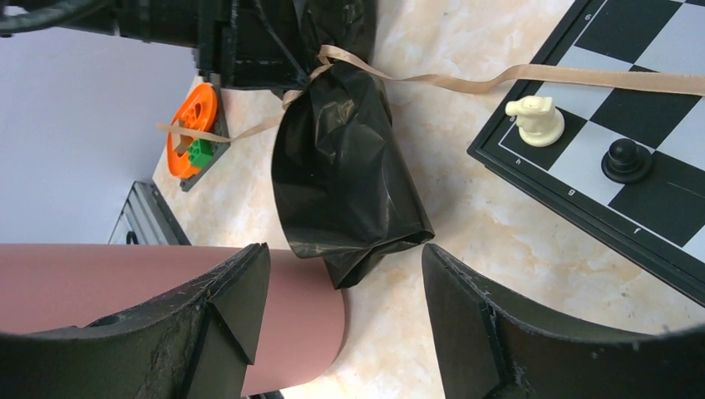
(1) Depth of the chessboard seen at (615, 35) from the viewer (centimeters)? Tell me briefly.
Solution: Looks like 20.1cm.
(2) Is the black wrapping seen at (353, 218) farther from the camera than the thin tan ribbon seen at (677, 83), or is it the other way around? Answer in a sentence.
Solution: The black wrapping is further.
